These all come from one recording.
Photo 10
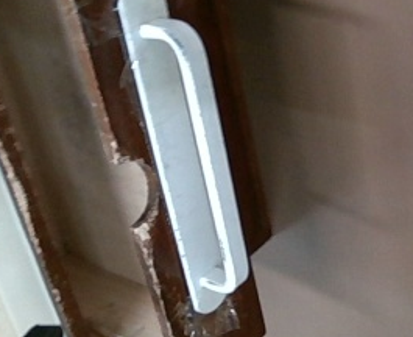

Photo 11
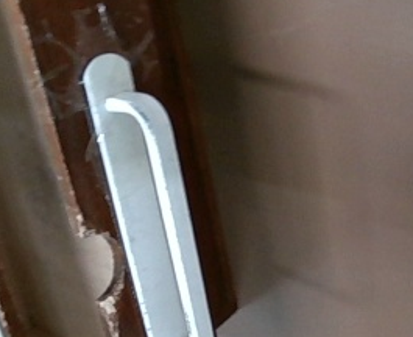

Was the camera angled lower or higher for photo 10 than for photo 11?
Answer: lower
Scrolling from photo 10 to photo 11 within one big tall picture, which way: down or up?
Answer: up
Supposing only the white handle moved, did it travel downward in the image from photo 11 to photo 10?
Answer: no
